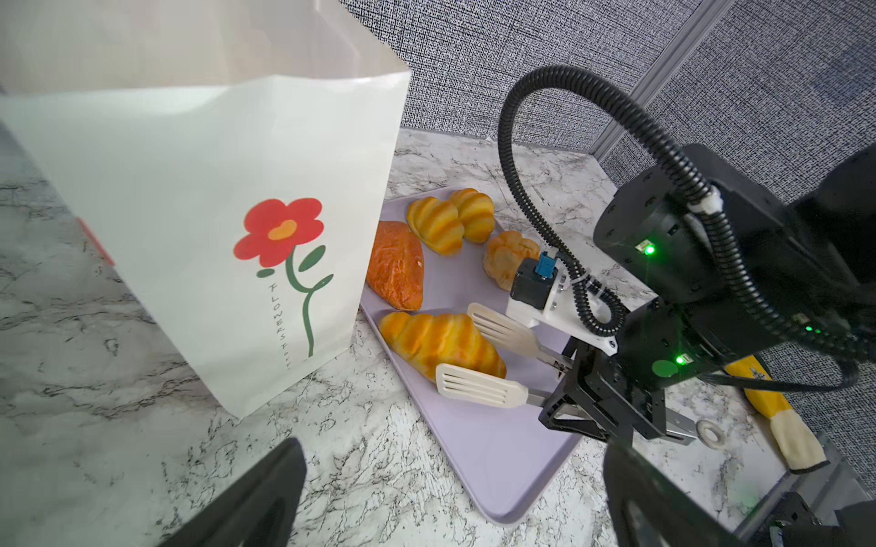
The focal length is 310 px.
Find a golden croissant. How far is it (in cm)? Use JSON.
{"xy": [441, 338], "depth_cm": 30.8}
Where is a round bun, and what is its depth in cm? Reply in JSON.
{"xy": [509, 256], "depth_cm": 41.8}
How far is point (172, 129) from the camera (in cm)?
7.9
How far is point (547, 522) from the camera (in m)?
0.308
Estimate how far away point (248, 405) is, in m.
0.250
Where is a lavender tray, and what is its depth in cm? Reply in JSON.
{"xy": [473, 436], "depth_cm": 32.3}
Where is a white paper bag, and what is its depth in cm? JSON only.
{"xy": [213, 190], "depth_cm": 9.9}
